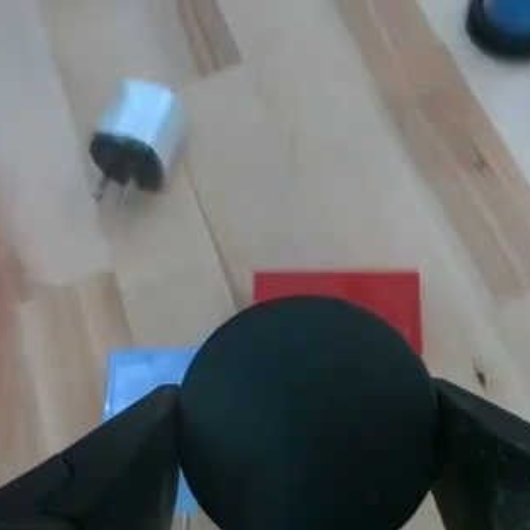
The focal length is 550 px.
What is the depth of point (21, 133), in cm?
26.3
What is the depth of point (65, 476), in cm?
6.7
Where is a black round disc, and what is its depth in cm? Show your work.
Position in the image: (307, 392)
Edges: (181, 429), (433, 429)
Span in pixels = 433 − 181 = 252 px
True span ≈ 4.3 cm
Distance = focal length × true span / span in pixels = 550 × 4.3 / 252 = 9.4 cm
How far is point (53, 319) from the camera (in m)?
0.23
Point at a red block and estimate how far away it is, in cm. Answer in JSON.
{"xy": [382, 292], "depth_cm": 20.4}
